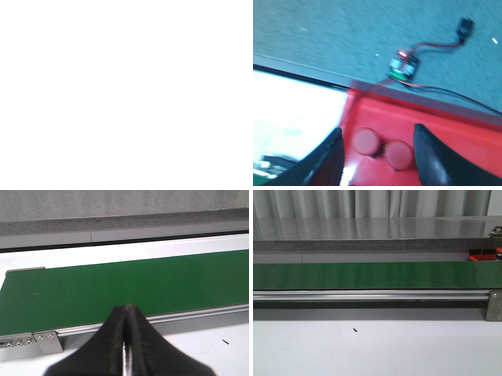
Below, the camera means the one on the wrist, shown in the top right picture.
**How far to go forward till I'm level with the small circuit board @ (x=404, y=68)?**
6.6 inches.

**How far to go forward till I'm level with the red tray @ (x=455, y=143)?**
7.3 inches.

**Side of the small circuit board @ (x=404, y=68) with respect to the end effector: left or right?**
Right.

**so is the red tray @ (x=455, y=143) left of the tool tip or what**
No.

